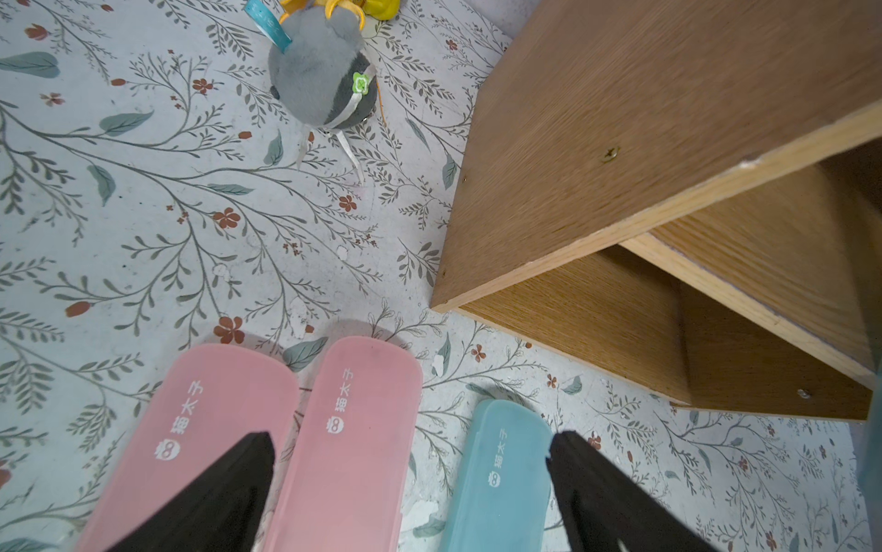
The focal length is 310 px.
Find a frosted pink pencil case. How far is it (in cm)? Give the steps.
Position in the image: (338, 510)
Endpoints: (297, 441), (407, 460)
Apparent size = sqrt((407 - 297)**2 + (460 - 441)**2) = 112 px
Physical size ~ 7.2 cm
Distance from the camera = focal length * physical size / apparent size = 310 * 7.2 / 112 = 19.9 cm
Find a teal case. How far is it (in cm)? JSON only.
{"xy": [503, 481], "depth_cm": 23.9}
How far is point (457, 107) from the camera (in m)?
0.339
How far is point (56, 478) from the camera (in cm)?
15.8
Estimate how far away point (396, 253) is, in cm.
26.5
